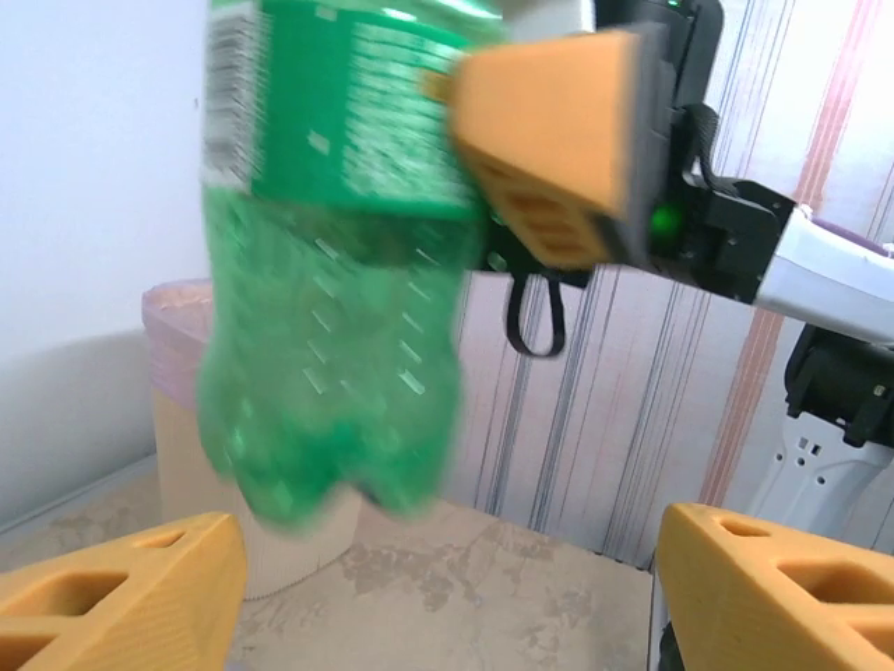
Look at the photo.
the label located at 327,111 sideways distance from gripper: 0.02 meters left
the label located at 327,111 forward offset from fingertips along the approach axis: 0.04 meters
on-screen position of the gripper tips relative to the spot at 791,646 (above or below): above
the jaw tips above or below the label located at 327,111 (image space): below
